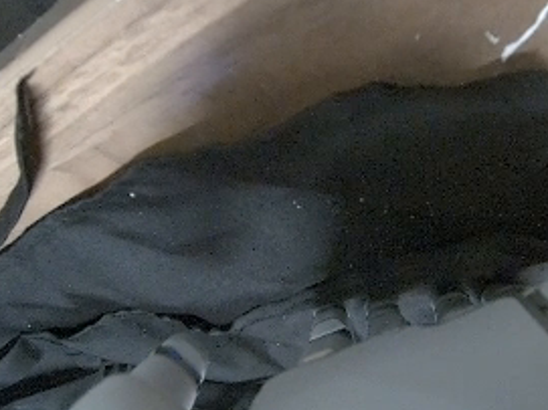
Looking through the camera, the surface at (25, 209) is about 16.5 centimeters away.
The estimated depth of the surface at (385, 124) from the camera is 9.7 centimeters.
Looking through the camera, the surface at (183, 134) is about 11.9 centimeters away.
The camera depth at the surface at (241, 23) is 9.7 centimeters.
The 3D distance between the surface at (385, 124) and the surface at (25, 209) comes to 12.9 centimeters.
In this image, the depth of the surface at (472, 156) is roughly 9.7 centimeters.
The picture puts the surface at (271, 154) at a depth of 11.0 centimeters.
